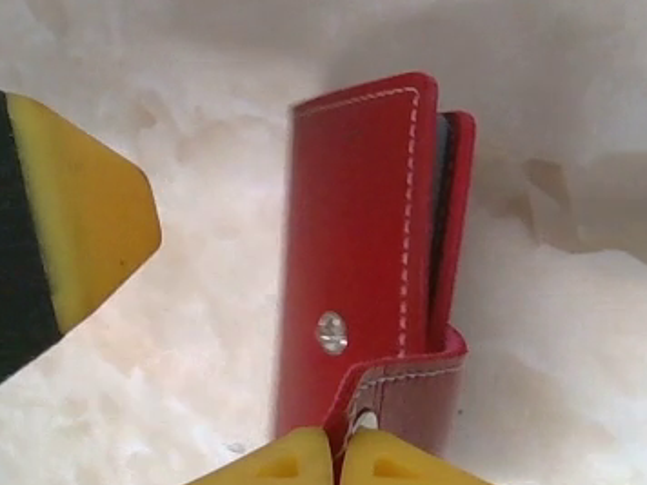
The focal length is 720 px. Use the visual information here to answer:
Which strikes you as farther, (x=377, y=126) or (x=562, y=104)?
(x=562, y=104)

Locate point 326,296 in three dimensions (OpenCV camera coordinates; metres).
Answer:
(0.001, 0.012, 0.158)

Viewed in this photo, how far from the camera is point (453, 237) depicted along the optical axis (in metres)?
0.143

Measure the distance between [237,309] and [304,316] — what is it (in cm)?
5.7

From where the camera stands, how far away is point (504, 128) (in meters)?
0.178

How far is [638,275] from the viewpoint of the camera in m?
0.163

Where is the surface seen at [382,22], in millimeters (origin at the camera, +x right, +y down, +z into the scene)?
(16, -61, 193)

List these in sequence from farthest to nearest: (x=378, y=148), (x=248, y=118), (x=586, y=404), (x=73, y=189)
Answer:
1. (x=248, y=118)
2. (x=586, y=404)
3. (x=378, y=148)
4. (x=73, y=189)

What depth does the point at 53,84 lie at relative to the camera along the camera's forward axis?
0.258 m

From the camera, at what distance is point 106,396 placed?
0.246 metres

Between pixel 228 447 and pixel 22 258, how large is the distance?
0.447 feet

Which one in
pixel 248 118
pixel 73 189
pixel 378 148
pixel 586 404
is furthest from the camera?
pixel 248 118

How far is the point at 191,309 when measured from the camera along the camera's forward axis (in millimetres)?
228

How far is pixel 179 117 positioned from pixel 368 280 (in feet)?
0.369

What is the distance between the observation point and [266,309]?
0.213m

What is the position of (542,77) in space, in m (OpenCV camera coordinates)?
(0.054, -0.041, 0.172)

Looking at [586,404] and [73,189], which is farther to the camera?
[586,404]

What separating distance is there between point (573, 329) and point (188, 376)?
0.391 ft

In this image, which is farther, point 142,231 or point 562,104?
point 562,104

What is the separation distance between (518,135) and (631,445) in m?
0.077

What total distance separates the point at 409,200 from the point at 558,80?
0.063 metres

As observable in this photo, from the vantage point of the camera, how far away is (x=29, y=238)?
100mm

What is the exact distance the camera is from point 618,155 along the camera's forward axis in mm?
164
